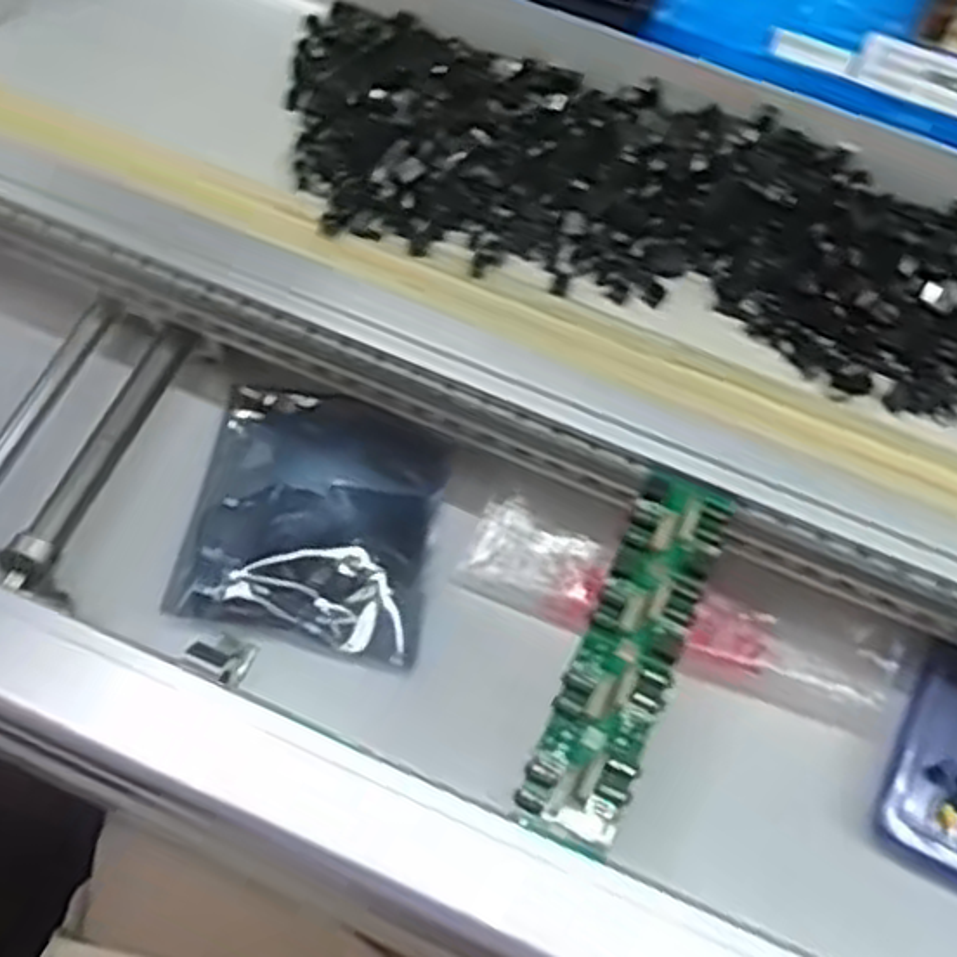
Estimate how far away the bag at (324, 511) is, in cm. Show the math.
Opposite edges: (199, 490), (429, 549)
True size ≈ 13.0 cm
Apparent size = √((429 − 199)² + (549 − 490)²) = 237 px
Focal length ≈ 1170 px
Distance = focal length × true size / apparent size = 1170 × 13.0 / 237 = 64.2 cm
